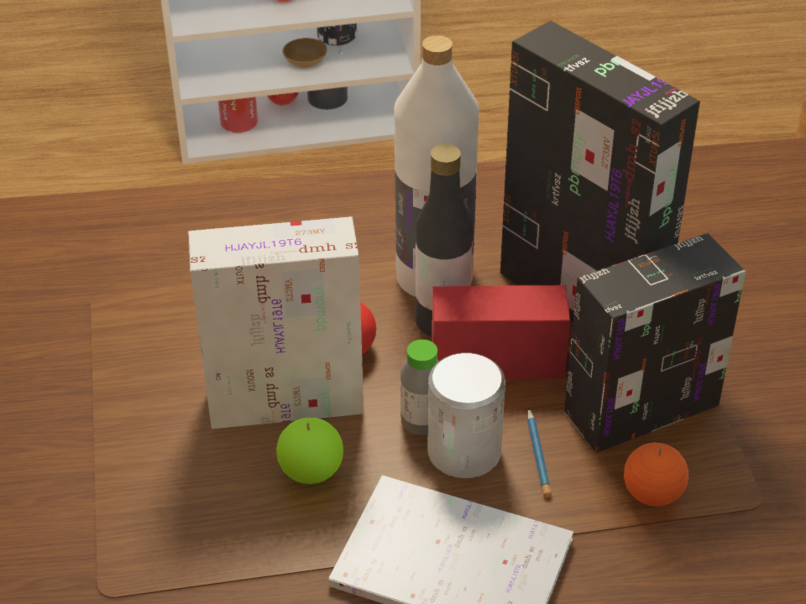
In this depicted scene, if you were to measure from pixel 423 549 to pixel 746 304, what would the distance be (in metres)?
0.51

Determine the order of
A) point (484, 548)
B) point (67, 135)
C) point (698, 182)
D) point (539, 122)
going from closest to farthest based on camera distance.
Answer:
point (484, 548)
point (539, 122)
point (698, 182)
point (67, 135)

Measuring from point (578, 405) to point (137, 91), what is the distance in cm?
212.2

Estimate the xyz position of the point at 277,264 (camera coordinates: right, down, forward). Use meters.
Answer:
(-0.118, -0.035, 1.416)

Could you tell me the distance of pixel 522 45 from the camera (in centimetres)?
151.0

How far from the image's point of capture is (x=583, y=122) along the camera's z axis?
149.4 centimetres

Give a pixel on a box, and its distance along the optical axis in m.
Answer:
(279,320), 1.465 m

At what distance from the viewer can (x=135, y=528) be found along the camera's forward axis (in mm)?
1462

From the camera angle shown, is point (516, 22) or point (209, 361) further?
point (516, 22)

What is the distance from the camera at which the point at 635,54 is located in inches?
138.54

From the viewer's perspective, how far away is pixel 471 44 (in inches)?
139.89

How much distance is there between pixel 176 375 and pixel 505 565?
427mm

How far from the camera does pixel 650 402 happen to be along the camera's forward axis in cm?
151.5

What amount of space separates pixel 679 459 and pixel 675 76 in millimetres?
2133

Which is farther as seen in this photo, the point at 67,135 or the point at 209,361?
the point at 67,135

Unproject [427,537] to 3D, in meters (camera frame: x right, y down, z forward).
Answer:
(0.024, 0.224, 1.438)

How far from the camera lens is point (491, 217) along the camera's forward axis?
1807 mm

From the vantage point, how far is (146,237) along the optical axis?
178.3cm
